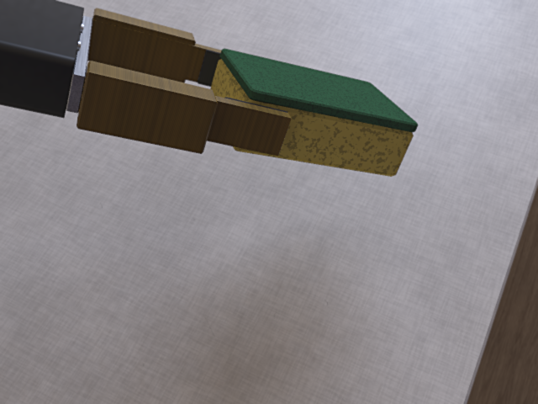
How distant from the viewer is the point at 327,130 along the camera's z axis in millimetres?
372

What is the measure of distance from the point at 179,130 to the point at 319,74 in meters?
0.131

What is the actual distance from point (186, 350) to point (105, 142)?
19.3cm

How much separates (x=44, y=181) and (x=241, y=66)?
219 mm

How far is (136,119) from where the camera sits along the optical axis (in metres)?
0.318

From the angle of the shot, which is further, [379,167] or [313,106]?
[379,167]

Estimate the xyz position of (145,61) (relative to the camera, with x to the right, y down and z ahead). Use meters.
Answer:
(-0.078, -0.089, 0.412)

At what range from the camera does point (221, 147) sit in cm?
52.3

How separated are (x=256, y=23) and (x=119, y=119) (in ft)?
1.025

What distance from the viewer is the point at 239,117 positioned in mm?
341

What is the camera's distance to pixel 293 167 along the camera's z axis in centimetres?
51.0

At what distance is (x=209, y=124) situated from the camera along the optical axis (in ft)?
1.074

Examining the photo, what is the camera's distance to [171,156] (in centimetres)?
52.1

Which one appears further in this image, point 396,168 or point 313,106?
point 396,168

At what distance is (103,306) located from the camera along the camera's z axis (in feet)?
1.490

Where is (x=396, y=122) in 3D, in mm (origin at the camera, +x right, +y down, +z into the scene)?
(75, -47, 383)

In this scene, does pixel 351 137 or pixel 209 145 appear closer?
pixel 351 137

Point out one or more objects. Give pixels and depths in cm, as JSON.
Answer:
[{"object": "sponge", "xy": [320, 113], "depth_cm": 36.5}]
